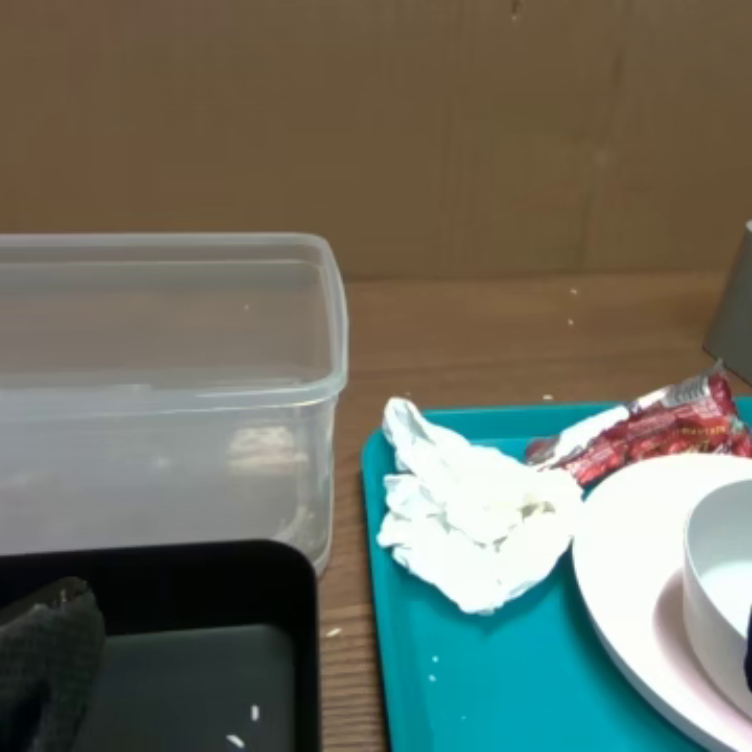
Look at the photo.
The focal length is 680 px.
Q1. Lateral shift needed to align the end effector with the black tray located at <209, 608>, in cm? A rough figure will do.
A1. left 9cm

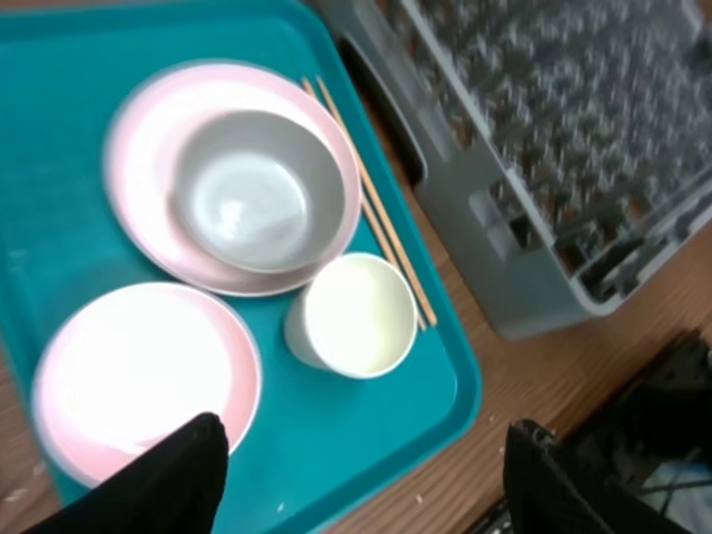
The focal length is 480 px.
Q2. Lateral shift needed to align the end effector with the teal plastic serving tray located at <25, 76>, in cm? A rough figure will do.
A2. left 24cm

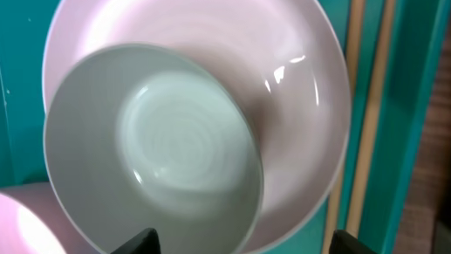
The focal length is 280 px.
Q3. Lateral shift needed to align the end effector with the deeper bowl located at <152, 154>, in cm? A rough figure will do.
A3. left 6cm

